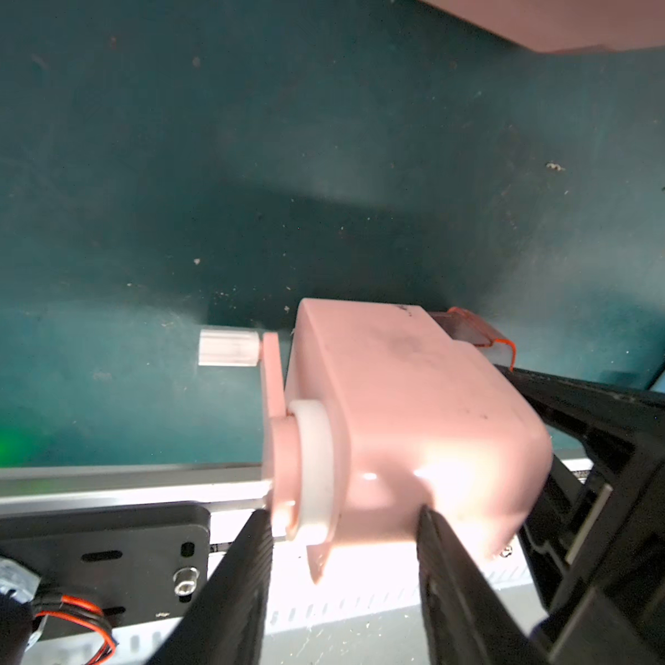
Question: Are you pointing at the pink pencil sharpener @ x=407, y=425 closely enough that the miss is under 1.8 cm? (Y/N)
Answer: N

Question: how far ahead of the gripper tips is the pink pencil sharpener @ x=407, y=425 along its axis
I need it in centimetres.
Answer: around 0.6 cm

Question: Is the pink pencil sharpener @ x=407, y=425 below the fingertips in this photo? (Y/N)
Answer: N

